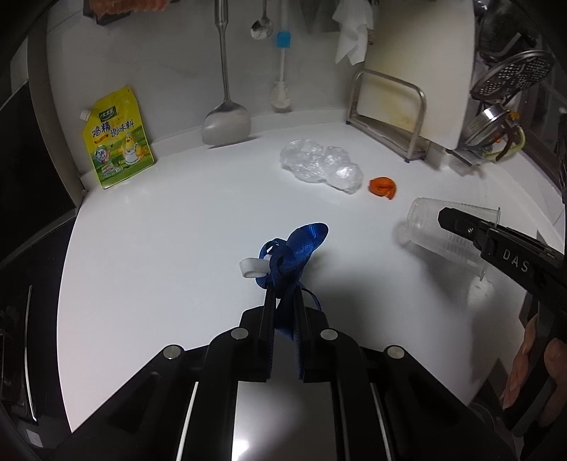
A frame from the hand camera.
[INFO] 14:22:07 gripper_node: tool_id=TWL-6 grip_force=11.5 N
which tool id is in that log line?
TWL-6
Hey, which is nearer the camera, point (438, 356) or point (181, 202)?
Point (438, 356) is nearer.
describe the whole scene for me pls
It's a kitchen counter with a few loose items on it, including a crumpled clear plastic bag, a small orange piece and a yellow-green packet leaning on the wall. Utensils hang along the back, and a cutting board stands in a metal rack. The black gripper reaches in from the bottom around a shiny blue item, and a hand is visible at the right edge.
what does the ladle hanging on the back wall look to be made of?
It looks like it's made of shiny metal, probably stainless steel.
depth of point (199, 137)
It's 39.1 cm away.
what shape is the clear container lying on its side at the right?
It's roughly a cylinder, like a tumbler or cup.
